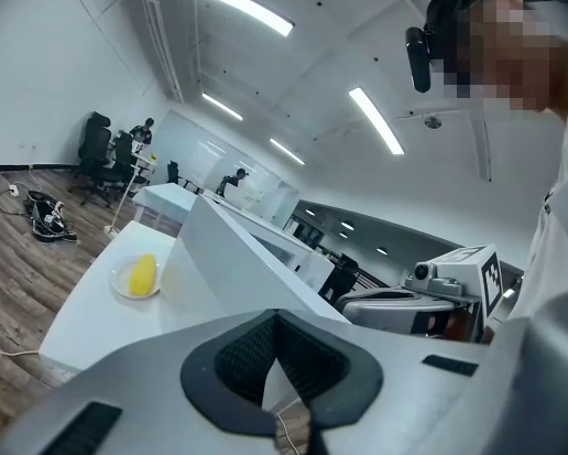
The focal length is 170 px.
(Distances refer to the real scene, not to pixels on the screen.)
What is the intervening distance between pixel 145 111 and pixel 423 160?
6538 millimetres

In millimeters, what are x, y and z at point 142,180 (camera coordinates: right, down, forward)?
(-2584, -883, 2407)

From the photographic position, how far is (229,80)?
138.25 inches

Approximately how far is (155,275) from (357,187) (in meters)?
4.643

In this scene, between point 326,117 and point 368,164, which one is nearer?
point 326,117

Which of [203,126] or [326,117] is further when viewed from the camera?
[203,126]

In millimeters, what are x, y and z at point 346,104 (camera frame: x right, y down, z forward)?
(1281, -2488, 2825)

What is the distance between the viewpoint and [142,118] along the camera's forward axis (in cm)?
293.2

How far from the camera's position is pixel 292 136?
510.0 cm

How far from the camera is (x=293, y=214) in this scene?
6.030m

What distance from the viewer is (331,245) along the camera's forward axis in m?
6.062

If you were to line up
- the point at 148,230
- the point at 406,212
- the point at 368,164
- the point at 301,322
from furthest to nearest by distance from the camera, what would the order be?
the point at 368,164 → the point at 406,212 → the point at 148,230 → the point at 301,322

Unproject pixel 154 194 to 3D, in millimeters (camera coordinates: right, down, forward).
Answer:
(-973, -253, 1043)

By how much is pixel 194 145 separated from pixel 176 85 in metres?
1.846

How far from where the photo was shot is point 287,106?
3.807 meters

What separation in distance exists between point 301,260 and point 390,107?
3.307m

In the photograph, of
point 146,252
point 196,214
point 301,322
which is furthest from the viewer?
point 146,252

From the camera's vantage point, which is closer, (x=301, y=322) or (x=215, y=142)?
(x=301, y=322)

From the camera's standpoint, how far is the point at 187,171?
14.778 feet

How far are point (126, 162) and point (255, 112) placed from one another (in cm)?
397.1

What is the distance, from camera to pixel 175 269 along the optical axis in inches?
11.00

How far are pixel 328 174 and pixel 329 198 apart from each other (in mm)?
944

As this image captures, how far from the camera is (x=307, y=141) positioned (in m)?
5.031
